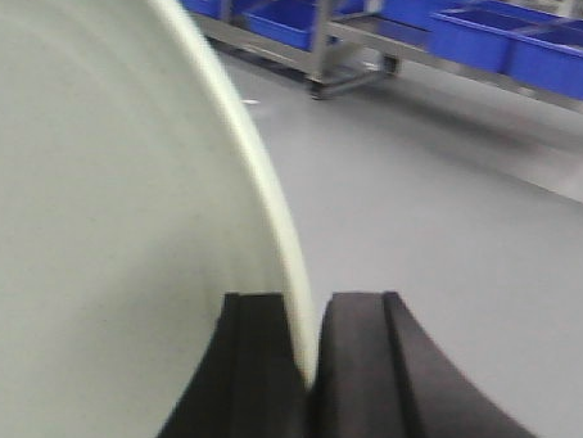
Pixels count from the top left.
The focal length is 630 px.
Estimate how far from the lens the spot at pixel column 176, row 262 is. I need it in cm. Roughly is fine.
14 cm.
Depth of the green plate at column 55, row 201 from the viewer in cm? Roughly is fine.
15 cm.
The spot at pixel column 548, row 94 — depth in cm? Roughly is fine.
228 cm.
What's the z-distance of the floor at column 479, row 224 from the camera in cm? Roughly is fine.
215 cm.
